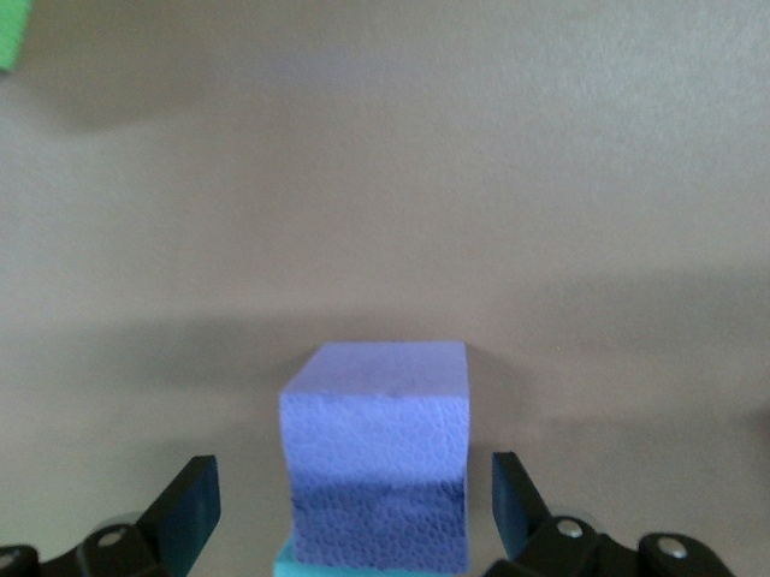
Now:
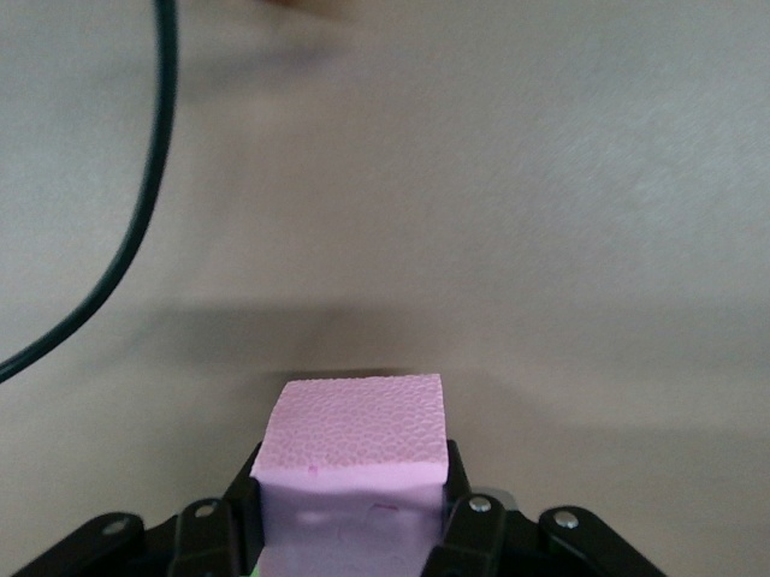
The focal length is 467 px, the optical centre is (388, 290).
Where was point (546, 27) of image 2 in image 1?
out of view
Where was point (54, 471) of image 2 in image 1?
[70, 137]
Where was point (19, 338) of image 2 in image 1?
out of view
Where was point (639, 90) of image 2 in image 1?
out of view
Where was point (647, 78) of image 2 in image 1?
out of view
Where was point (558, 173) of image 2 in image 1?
out of view
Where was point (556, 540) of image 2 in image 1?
on the gripper
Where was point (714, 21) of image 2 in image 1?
out of view
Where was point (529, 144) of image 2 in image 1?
out of view
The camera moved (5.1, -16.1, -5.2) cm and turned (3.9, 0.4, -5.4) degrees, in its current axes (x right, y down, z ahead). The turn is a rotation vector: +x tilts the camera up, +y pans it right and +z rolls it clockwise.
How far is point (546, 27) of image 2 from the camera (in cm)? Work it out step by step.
Same point in image 1: out of view, so can't triangulate
Depth by eye: about 19.5 cm
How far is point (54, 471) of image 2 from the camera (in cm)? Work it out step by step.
Same point in image 1: (70, 137)
Lens distortion: small
Corrected for the turn = (70, 137) rotated by (-3.9, -0.4, 5.4) degrees = (86, 142)
Shift in y = 142 - 471 = -329 px
Pixels from centre = 142 - 290 = -148 px
Depth = (focal length * move down - pixels from centre * move ahead) / shift = (467 * (-16.1) - (-148) * (-5.2)) / (-329) = (-7518.7 - 769.6) / (-329) = -8288.3 / (-329) = 25.2 cm
